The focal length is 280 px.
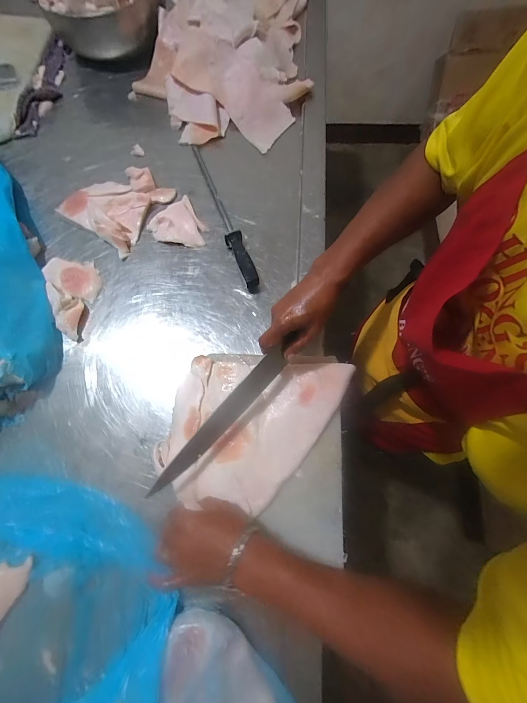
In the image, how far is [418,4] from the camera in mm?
1090

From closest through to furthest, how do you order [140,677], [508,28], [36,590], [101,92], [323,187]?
[140,677] → [36,590] → [323,187] → [101,92] → [508,28]

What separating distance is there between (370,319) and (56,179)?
30.50 inches

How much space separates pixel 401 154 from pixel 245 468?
2081mm

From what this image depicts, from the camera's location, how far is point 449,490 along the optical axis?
1159 mm

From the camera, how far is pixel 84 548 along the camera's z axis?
42.2cm

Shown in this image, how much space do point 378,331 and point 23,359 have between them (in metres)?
0.623

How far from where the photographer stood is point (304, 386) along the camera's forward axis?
445 millimetres

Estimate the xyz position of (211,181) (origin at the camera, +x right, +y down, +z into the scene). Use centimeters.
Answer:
(-11.6, -38.0, 62.9)

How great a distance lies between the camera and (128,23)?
2.224 ft

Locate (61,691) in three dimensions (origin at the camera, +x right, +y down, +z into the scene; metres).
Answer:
(-0.268, 0.451, 0.373)

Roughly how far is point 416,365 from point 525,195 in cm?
20.3

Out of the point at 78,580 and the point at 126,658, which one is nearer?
the point at 126,658

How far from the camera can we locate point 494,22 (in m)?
1.091

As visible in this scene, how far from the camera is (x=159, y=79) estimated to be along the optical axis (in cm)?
71.7

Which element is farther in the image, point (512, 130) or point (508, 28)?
point (508, 28)

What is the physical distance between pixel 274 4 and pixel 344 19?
58.5 centimetres

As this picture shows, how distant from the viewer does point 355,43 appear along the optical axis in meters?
1.219

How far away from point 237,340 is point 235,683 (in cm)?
48.4

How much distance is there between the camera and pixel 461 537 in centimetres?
104.7

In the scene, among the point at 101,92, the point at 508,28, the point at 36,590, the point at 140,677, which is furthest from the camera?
the point at 508,28

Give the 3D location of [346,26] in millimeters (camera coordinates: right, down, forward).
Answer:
(336, -1313, 1138)
